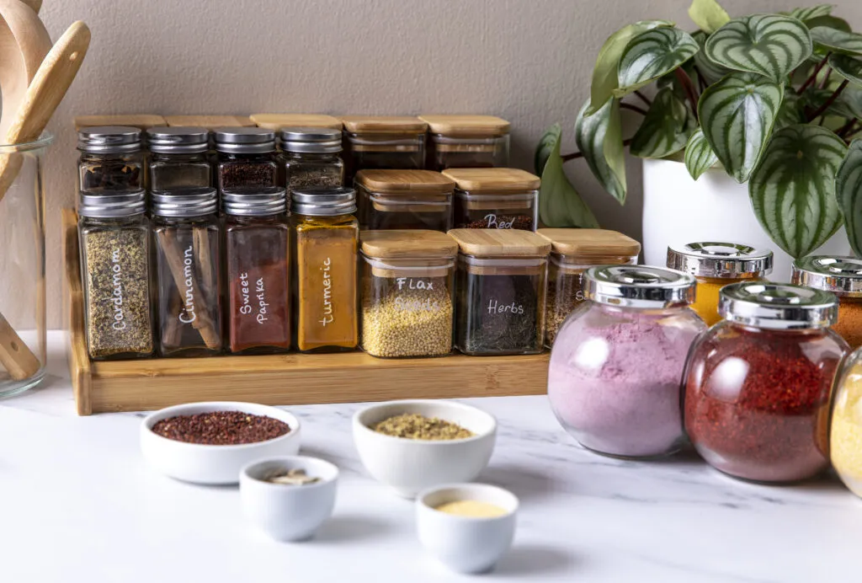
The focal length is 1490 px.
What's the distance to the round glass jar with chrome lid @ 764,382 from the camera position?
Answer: I'd say 0.842 metres.
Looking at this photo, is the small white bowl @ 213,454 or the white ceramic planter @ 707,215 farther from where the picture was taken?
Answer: That would be the white ceramic planter.
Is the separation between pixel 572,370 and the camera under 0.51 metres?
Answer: No
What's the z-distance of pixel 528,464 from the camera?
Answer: About 0.900 metres.
